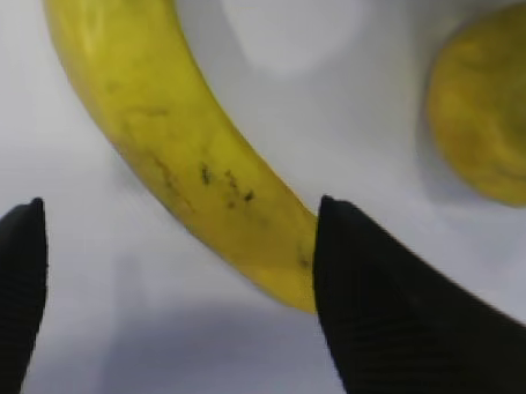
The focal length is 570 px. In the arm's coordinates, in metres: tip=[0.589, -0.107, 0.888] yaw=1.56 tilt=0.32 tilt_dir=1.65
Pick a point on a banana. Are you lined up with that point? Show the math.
Banana: at (150, 95)
Where the gripper would land: (131, 157)
Error right in the picture ~ 0.007 m
Error up in the picture ~ 0.017 m
Picture right, in the arm's axes = (cos(yaw), sin(yaw)) = (cos(1.56), sin(1.56)) = (0.011, 1.000)
Picture up, in the arm's axes = (-sin(yaw), cos(yaw)) = (-1.000, 0.011)
Move = error right * picture right + error up * picture up = 0.007 * (0.011, 1.000) + 0.017 * (-1.000, 0.011) = (-0.017, 0.007) m
Target = tip + move = (0.589, -0.107) + (-0.017, 0.007) = (0.572, -0.100) m
Length of the move = sqrt((-0.017)**2 + 0.007**2) = 0.018 m
Lined up (within 0.02 m)? 0.018 < 0.02, so yes
